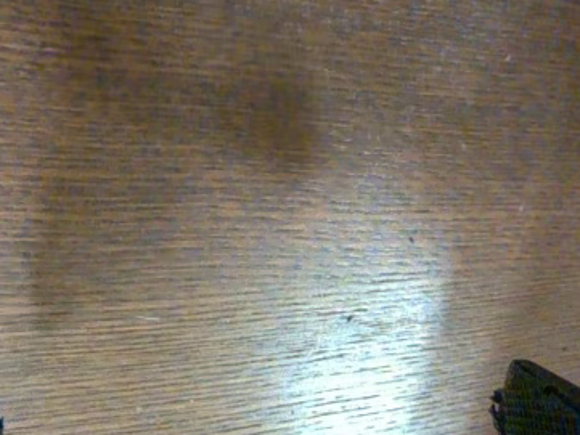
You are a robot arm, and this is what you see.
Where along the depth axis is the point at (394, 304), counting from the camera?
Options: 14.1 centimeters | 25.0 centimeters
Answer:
14.1 centimeters
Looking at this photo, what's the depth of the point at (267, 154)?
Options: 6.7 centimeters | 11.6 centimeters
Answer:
11.6 centimeters
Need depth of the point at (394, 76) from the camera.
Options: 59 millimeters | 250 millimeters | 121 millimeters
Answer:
121 millimeters
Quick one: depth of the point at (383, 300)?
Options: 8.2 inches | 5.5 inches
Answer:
5.5 inches
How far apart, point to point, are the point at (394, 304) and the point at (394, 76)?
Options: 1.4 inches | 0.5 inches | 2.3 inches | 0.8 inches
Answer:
2.3 inches
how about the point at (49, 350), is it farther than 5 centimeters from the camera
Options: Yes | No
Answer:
Yes
